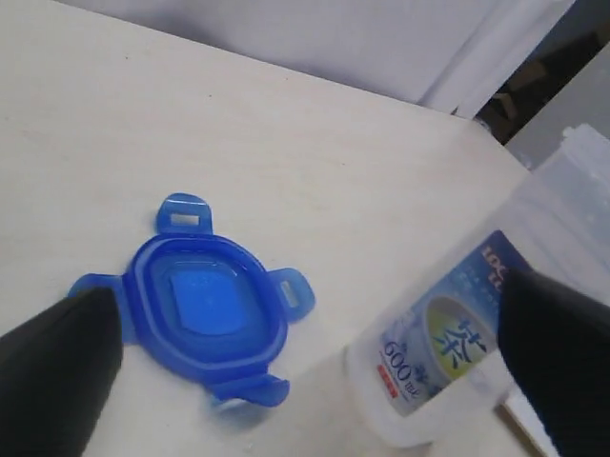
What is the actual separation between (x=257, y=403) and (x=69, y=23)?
31.0 cm

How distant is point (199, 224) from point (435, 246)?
0.26 metres

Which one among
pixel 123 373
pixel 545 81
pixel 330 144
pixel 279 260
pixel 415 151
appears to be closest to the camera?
pixel 123 373

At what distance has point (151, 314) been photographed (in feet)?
0.68

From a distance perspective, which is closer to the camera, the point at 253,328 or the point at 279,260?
the point at 253,328

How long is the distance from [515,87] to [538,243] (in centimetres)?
278.3

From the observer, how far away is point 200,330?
0.22 m

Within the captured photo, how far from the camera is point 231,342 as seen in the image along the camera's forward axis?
0.23m

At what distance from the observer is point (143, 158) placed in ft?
0.95

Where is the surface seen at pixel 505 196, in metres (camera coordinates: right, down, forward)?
(0.315, -0.016, 0.734)

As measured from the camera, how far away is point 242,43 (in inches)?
20.31

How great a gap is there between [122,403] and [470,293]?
0.490 ft

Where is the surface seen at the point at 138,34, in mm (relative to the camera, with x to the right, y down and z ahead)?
(-140, -147, 405)

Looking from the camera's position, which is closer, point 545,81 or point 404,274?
point 404,274

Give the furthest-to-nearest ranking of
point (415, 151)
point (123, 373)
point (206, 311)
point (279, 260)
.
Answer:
1. point (415, 151)
2. point (279, 260)
3. point (206, 311)
4. point (123, 373)

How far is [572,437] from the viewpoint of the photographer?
0.277 feet

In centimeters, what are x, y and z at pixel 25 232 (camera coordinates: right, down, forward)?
(-12.1, 1.1, 20.7)

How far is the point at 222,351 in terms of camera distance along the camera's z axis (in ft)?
0.72

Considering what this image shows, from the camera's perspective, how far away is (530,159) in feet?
8.51

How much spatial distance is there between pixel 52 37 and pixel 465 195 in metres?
0.49

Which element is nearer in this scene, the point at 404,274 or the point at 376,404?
the point at 376,404

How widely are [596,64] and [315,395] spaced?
8.956 ft

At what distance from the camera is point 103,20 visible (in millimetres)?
387
